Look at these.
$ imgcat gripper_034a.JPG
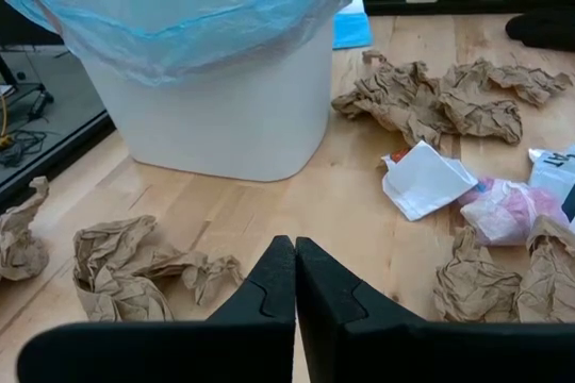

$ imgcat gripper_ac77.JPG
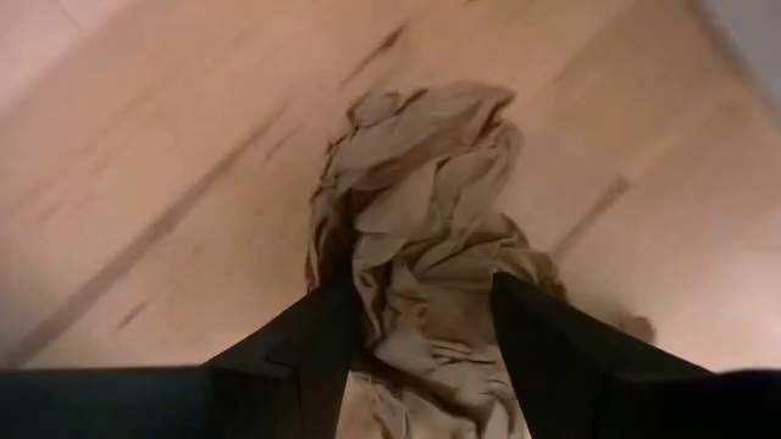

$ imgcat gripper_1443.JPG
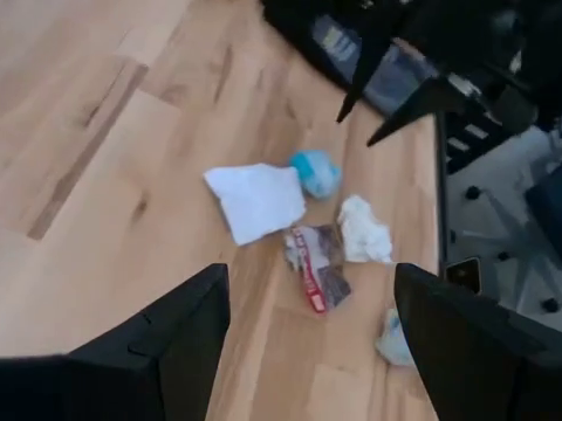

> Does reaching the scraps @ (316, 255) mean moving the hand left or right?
right
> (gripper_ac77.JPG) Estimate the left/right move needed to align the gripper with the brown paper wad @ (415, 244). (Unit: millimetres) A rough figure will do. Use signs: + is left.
4
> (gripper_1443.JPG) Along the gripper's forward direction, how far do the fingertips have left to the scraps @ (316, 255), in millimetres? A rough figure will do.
213
